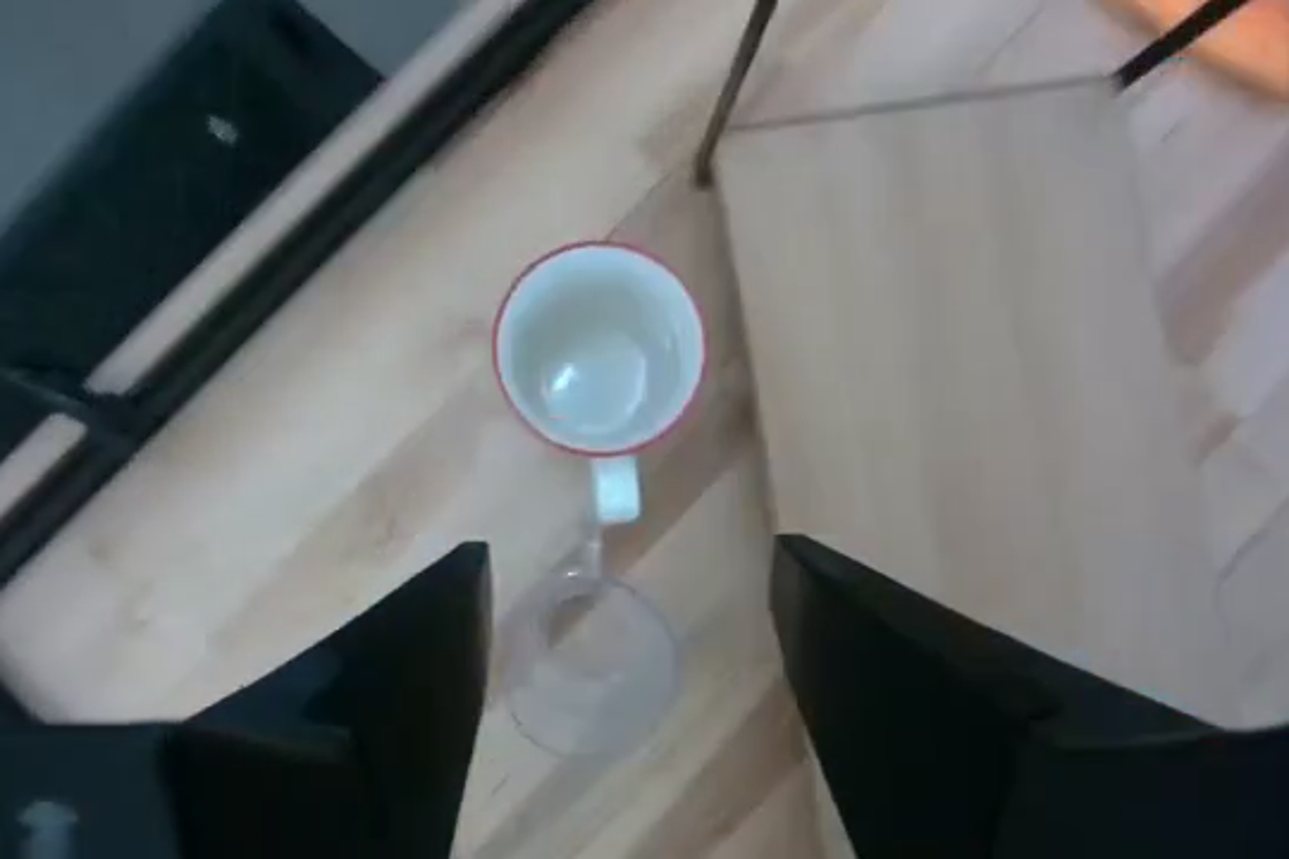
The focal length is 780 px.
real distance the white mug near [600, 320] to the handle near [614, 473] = 6.1 cm
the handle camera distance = 30.7 cm
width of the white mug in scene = 7.9 cm
